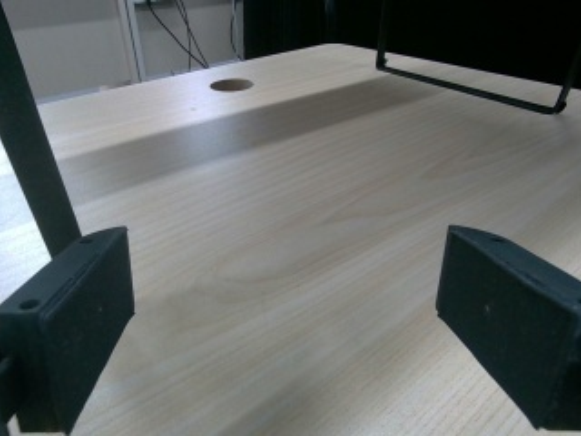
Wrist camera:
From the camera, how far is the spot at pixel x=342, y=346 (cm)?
Roughly 19.7 cm.
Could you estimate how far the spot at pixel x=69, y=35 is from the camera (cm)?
Approximately 116.8 cm.
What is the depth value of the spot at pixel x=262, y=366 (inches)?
That's 7.3 in.
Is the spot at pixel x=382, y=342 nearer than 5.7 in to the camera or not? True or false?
false
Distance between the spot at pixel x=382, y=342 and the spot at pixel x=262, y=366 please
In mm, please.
My estimate is 61 mm.
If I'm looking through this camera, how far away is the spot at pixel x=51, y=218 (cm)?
It's roughly 17.6 cm from the lens.
